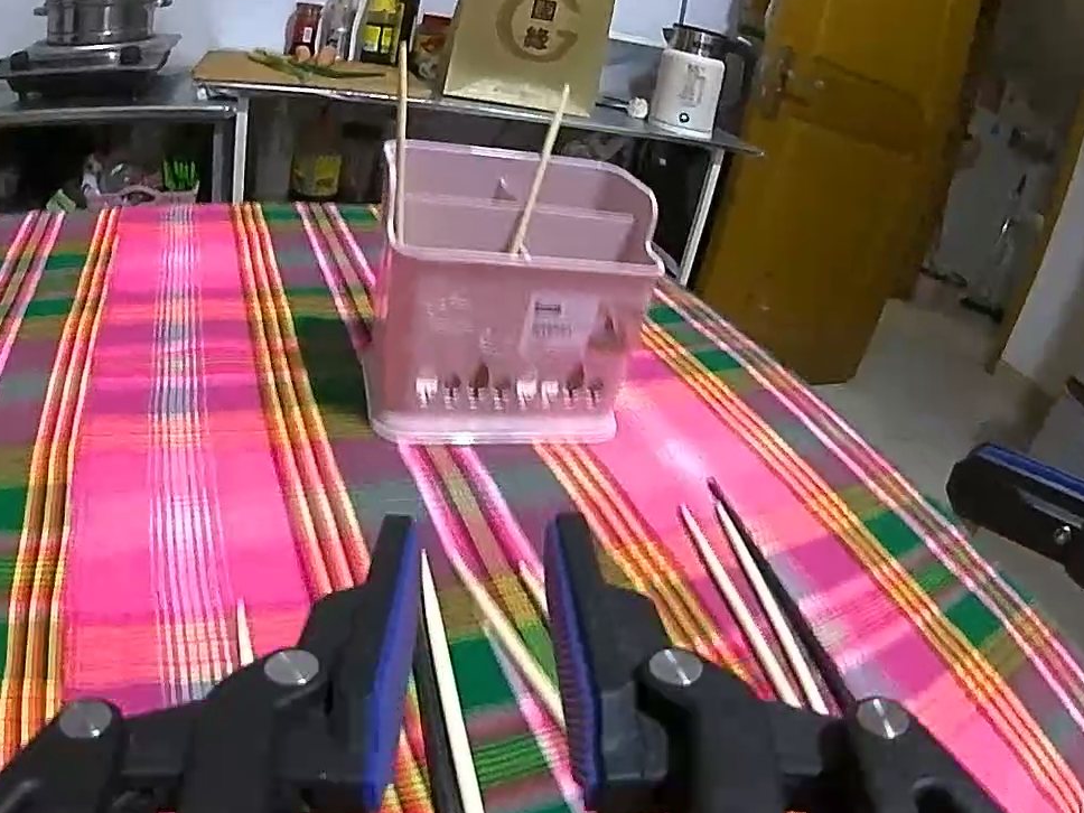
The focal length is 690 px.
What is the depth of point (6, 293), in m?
0.424
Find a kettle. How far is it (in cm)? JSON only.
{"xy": [697, 95], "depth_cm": 131.9}
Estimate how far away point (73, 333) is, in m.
0.397
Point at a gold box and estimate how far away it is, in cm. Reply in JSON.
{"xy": [534, 15], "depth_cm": 116.0}
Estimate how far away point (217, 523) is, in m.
0.291
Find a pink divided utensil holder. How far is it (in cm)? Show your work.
Pixel: (491, 343)
Edge pixels: (375, 287), (645, 315)
Apparent size = sqrt((645 - 375)^2 + (315 - 287)^2) = 271 px
True size: about 14.4 cm
Distance = focal length * true size / apparent size = 690 * 14.4 / 271 = 36.7 cm
